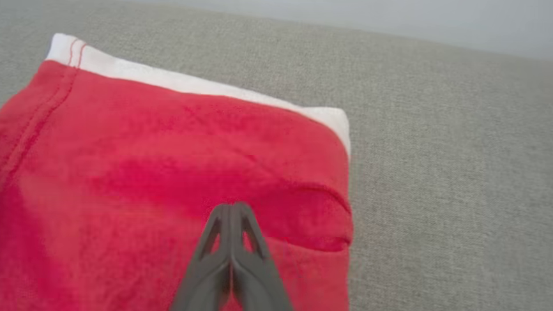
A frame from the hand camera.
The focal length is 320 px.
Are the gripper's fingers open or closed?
Closed
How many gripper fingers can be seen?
Two fingers
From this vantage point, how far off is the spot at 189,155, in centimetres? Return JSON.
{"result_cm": 13.2}
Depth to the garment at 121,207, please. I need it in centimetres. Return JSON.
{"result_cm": 11.9}
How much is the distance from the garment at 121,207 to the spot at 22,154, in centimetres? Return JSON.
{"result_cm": 5.1}
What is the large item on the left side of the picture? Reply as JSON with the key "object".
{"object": "red cloth with a white edge"}
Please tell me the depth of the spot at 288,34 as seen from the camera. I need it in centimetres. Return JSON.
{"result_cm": 27.9}
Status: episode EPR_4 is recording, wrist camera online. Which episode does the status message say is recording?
The episode being recorded is EPR_4.
